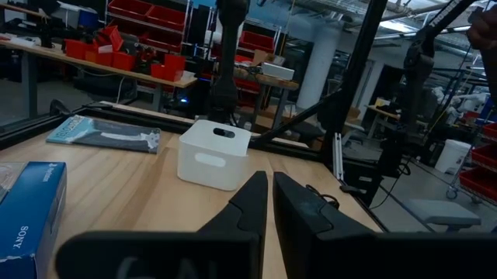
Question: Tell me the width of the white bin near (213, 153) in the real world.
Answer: 5.3in

